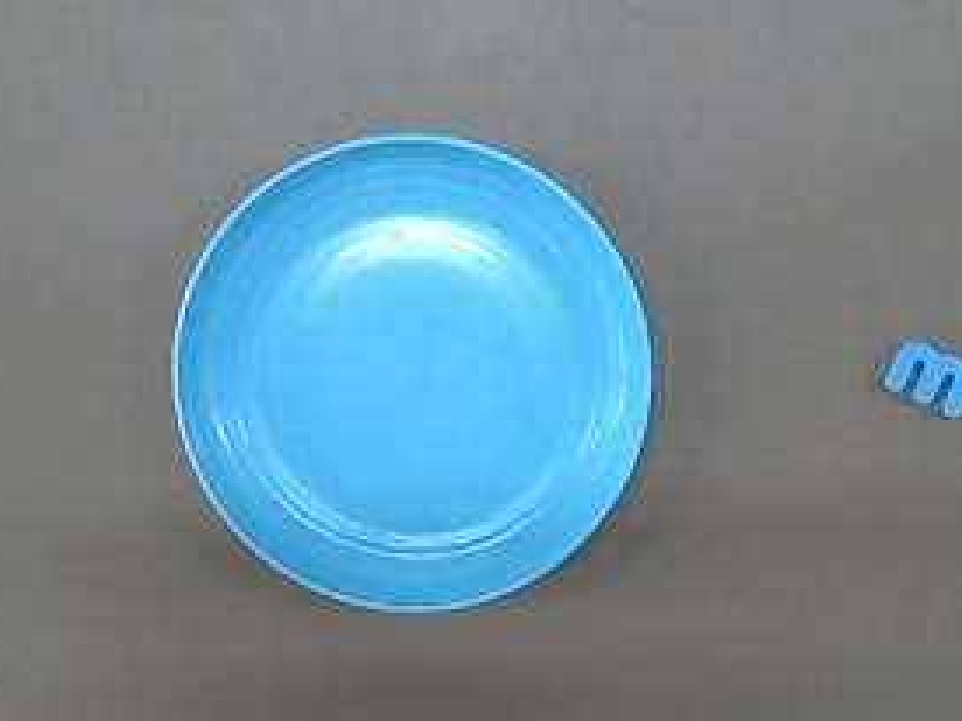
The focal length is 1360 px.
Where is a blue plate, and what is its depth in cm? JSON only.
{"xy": [407, 348], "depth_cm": 57.4}
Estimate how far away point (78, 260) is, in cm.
58.2
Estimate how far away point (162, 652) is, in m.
0.601
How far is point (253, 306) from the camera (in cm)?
56.9
